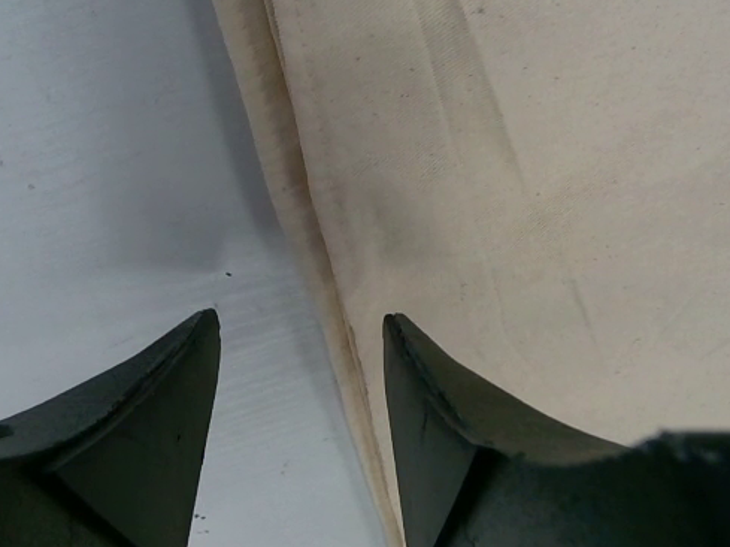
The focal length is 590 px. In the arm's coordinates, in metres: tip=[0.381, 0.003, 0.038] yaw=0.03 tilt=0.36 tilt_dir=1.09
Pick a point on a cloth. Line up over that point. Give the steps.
Cloth: at (526, 100)
Spot straight below the gripper: (291, 272)
Offset right in the image ≈ 0.061 m
Offset up in the image ≈ 0.047 m
Image right, in the arm's axes = (cos(yaw), sin(yaw)) = (cos(0.03), sin(0.03)) = (1.000, 0.030)
Image up, in the arm's axes = (-sin(yaw), cos(yaw)) = (-0.030, 1.000)
Move = offset right · image right + offset up · image up = 0.061 · (1.000, 0.030) + 0.047 · (-0.030, 1.000) = (0.060, 0.049) m
Goal = tip + move = (0.381, 0.003) + (0.060, 0.049) = (0.441, 0.052) m
Distance to move = √(0.060² + 0.049²) = 0.077 m
Already lined up (within 0.02 m)? 0.077 ≥ 0.02, so no
